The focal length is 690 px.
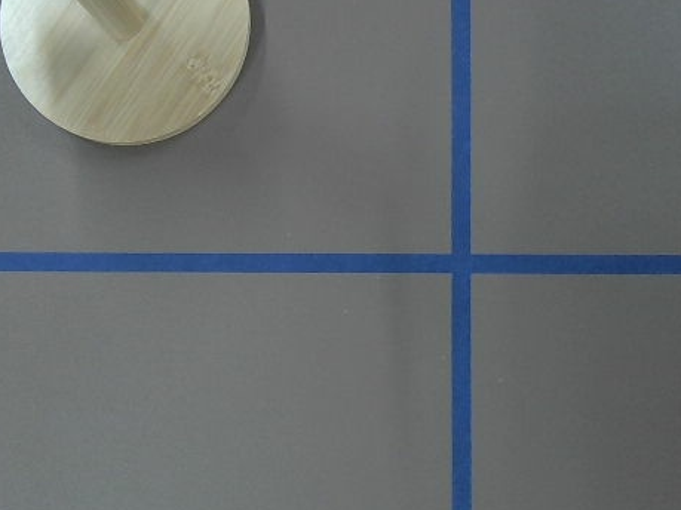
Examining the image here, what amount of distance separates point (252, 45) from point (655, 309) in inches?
9.84

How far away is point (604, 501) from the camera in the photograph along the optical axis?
36.0cm

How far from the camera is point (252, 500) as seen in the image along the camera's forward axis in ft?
1.17

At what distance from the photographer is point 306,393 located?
0.36 metres

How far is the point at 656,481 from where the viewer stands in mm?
361

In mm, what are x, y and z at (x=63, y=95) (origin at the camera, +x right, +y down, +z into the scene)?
(-141, -81, 345)

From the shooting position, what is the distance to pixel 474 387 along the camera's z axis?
0.36 meters

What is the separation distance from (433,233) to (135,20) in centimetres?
18.4

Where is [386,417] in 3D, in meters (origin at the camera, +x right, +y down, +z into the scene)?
(0.024, 0.084, 0.359)

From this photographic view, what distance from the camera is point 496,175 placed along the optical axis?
36.2 cm

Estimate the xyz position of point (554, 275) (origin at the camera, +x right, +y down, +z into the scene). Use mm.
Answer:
(110, 10, 361)

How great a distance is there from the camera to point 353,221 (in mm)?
360

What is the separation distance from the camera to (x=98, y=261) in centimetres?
35.7

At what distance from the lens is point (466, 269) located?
36.1 centimetres

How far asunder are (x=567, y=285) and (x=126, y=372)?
23.3cm

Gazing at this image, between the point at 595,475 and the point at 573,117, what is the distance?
18.5 cm

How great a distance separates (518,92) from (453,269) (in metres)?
0.10

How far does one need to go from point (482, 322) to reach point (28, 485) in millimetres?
251
